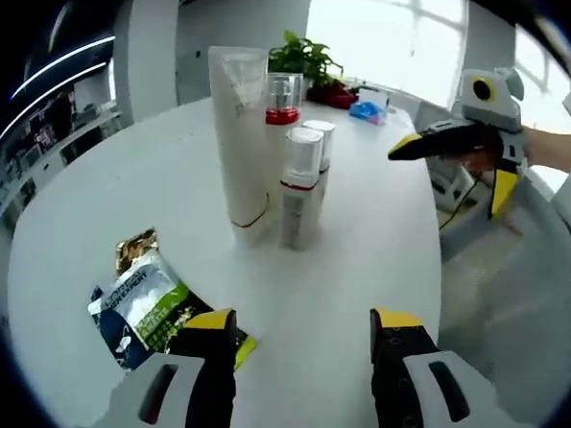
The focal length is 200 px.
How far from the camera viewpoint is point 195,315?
15.0cm

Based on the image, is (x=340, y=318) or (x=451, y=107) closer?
(x=340, y=318)

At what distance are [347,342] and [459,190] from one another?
1.445 metres

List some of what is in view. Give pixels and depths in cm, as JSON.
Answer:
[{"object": "tall white tube", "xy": [241, 132], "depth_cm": 13.5}, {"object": "red-collared pump bottle", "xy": [282, 104], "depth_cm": 16.5}]

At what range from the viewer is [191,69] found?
7.260 feet

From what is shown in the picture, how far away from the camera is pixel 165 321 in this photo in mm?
140

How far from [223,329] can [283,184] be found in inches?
4.50

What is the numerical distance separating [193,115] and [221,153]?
2.307ft

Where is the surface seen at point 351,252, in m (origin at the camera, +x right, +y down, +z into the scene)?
(0.073, 0.043, 0.215)

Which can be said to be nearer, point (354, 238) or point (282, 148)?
point (282, 148)

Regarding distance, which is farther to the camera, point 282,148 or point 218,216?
point 218,216

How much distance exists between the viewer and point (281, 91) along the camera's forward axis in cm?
15.7

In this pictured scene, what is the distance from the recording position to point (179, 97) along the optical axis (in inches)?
99.81

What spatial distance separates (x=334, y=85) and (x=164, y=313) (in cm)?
106.2

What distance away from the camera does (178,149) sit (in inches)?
16.32

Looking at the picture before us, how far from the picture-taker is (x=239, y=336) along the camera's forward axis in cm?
14.0

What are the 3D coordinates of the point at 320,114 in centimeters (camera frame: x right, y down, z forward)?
(12.5, -37.6, 69.6)

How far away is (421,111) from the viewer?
108.2 cm
